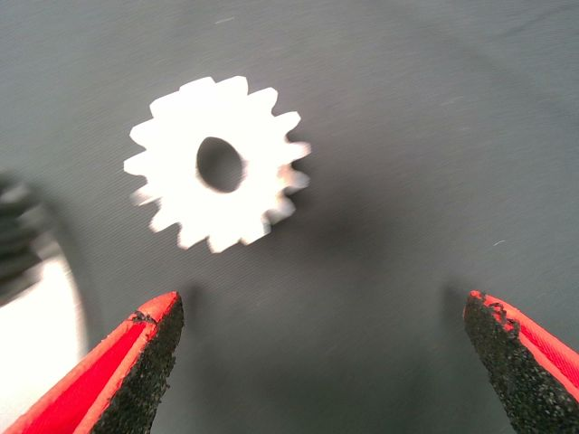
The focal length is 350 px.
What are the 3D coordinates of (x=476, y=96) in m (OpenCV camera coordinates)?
(0.059, -0.038, 0.112)

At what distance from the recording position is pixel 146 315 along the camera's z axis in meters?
0.085

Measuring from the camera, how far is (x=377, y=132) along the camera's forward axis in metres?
0.111

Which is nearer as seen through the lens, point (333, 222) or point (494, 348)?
point (494, 348)

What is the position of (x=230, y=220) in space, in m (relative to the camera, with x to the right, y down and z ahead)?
(-0.018, 0.002, 0.098)

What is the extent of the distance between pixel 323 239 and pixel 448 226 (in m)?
0.042

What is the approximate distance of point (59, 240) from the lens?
107 millimetres

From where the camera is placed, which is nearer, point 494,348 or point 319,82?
point 494,348

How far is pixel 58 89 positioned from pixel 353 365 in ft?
0.425

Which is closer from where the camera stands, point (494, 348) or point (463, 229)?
point (494, 348)

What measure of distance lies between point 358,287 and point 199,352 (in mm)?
58

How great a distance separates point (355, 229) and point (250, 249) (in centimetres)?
3.5

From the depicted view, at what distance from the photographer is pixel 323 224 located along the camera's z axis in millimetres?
113

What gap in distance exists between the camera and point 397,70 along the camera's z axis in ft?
0.360

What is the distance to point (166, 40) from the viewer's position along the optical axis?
10.4 centimetres

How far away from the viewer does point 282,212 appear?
0.105 meters

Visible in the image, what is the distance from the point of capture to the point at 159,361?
0.082 metres

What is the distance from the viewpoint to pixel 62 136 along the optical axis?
0.105 m

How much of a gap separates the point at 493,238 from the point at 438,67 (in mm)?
60

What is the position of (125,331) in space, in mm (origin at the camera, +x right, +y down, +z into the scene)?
(-39, 27, 78)

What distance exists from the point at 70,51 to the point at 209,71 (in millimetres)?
41
